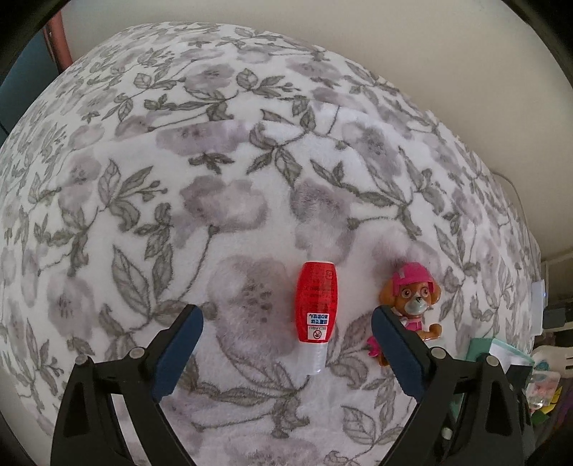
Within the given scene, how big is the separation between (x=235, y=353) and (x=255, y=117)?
197mm

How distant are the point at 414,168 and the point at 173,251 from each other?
9.36 inches

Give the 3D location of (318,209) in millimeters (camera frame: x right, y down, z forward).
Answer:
(24, -27, 160)

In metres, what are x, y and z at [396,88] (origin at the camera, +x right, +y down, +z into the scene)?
(0.172, -0.245, 0.244)

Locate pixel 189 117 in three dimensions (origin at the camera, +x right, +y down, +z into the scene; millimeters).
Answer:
(-92, -123, 169)

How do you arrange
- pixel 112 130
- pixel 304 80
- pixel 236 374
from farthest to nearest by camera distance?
pixel 304 80
pixel 112 130
pixel 236 374

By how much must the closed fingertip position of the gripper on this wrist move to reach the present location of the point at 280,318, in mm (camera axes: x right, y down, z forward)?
(-3, 13, 11)

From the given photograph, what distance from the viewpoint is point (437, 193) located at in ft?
0.631

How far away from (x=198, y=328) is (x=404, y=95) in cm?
38.5

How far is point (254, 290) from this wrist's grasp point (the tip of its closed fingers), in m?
0.024

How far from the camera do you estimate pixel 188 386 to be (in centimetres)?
11.8

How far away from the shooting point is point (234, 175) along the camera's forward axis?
16.0 cm

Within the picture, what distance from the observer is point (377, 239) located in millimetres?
158

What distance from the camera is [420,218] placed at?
0.183m

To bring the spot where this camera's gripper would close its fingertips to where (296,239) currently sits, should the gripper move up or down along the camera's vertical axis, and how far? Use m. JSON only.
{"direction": "up", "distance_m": 0.040}

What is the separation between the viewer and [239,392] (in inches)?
4.85

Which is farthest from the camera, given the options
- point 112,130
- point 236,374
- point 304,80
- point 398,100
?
point 398,100

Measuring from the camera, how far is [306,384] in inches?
5.20

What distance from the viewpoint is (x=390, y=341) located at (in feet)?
0.277

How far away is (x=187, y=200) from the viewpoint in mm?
150

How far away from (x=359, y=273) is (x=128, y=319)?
17.4 cm

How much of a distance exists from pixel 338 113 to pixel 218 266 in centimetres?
19.0

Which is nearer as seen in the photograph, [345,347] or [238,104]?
[345,347]

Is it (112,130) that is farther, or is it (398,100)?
(398,100)

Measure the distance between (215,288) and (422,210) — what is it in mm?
200

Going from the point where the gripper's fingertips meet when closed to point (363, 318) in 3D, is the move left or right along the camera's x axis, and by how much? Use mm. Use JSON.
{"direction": "right", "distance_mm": 58}

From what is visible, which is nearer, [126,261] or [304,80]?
[126,261]
